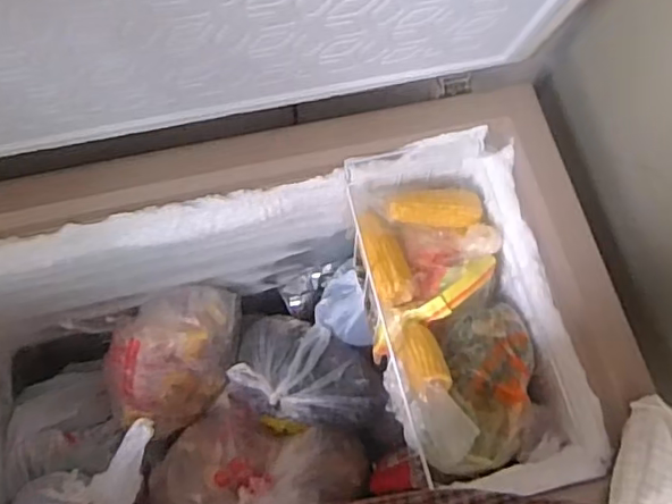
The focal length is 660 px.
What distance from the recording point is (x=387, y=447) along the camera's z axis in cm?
109.6

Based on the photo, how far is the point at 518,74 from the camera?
3.428ft

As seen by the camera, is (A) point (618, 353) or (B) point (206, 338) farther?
(B) point (206, 338)

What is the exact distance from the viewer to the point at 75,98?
1.955 ft

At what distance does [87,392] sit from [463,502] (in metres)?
0.893

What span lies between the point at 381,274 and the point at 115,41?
16.24 inches

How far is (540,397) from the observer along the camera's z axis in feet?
2.573

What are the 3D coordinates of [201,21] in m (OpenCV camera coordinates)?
(-0.105, -0.181, 0.521)

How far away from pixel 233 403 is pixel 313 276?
0.816 feet

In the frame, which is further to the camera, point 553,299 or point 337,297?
point 337,297

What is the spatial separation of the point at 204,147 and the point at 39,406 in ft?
1.675

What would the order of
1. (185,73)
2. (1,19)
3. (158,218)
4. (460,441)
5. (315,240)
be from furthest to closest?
(315,240), (158,218), (460,441), (185,73), (1,19)

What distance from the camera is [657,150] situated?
74.9 cm

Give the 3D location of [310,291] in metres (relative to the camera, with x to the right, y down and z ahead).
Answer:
(-0.043, 0.066, 1.118)

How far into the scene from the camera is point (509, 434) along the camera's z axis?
29.61 inches

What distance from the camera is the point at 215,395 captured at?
1075 millimetres

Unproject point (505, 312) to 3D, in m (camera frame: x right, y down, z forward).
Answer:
(0.200, 0.072, 0.784)

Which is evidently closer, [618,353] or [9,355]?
[618,353]

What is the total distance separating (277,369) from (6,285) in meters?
0.410

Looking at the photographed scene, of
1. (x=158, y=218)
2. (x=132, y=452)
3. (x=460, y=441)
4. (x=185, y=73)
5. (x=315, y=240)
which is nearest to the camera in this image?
(x=185, y=73)

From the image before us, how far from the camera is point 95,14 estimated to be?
0.476 meters

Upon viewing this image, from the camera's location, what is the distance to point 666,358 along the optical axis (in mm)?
813

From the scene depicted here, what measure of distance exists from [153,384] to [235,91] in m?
0.527
